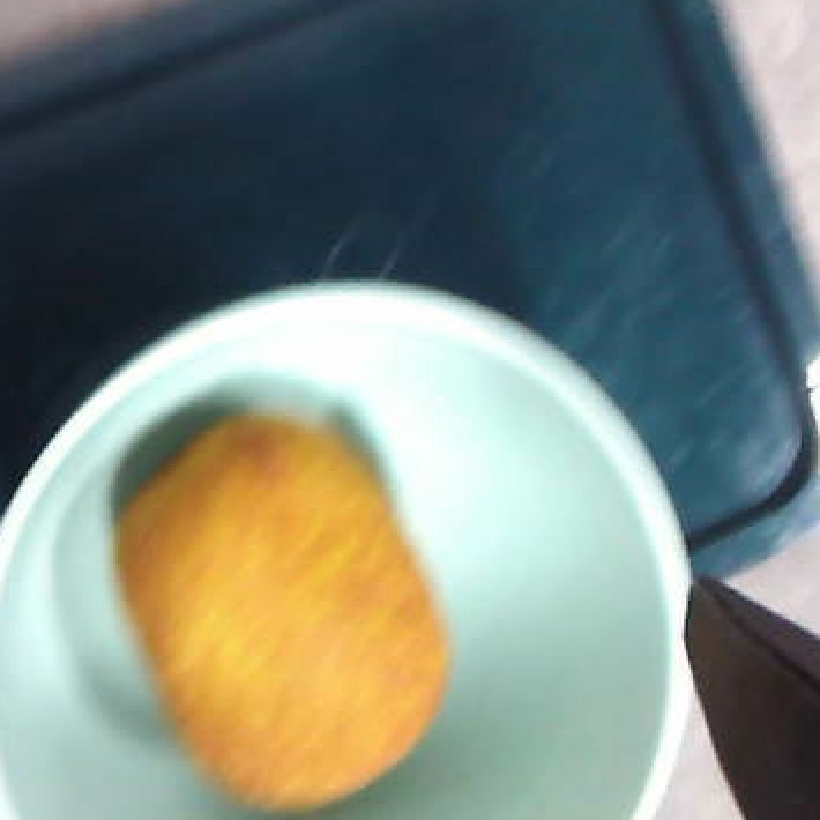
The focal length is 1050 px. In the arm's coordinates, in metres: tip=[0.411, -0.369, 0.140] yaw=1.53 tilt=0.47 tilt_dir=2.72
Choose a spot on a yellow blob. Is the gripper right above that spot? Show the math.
Yellow blob: at (273, 585)
Going straight down, the gripper lands at: (247, 556)
Error right in the image: about 0.004 m
Error up in the image: about -0.005 m
Image right, in the arm's axes = (cos(yaw), sin(yaw)) = (cos(1.53), sin(1.53)) = (0.041, 0.999)
Image up, in the arm's axes = (-sin(yaw), cos(yaw)) = (-0.999, 0.041)
Move = error right * image right + error up * image up = 0.004 * (0.041, 0.999) + (-0.005) * (-0.999, 0.041) = (0.005, 0.004) m
Target = tip + move = (0.411, -0.369) + (0.005, 0.004) = (0.416, -0.365) m
Distance to move = sqrt(0.005^2 + 0.004^2) = 0.006 m
Lined up (within 0.02 m)? 0.006 < 0.02, so yes
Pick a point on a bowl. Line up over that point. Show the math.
Bowl: at (525, 486)
Going straight down, the gripper lands at: (247, 556)
Error right in the image: about 0.054 m
Error up in the image: about 0.011 m
Image right, in the arm's axes = (cos(yaw), sin(yaw)) = (cos(1.53), sin(1.53)) = (0.041, 0.999)
Image up, in the arm's axes = (-sin(yaw), cos(yaw)) = (-0.999, 0.041)
Move = error right * image right + error up * image up = 0.054 * (0.041, 0.999) + 0.011 * (-0.999, 0.041) = (-0.009, 0.054) m
Target = tip + move = (0.411, -0.369) + (-0.009, 0.054) = (0.402, -0.315) m
Distance to move = sqrt((-0.009)^2 + 0.054^2) = 0.055 m
Already lined up (within 0.02 m)? 0.055 >= 0.02, so no
